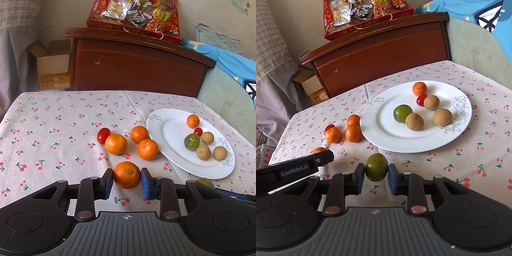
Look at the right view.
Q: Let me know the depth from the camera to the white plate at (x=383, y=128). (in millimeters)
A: Approximately 249 mm.
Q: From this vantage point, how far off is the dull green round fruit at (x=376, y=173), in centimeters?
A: Approximately 13.1 cm.
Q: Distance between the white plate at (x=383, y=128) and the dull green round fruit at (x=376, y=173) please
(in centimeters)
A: Approximately 12.5 cm.
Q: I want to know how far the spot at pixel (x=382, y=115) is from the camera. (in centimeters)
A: Approximately 27.9 cm.
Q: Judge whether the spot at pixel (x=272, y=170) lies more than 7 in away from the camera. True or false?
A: False.
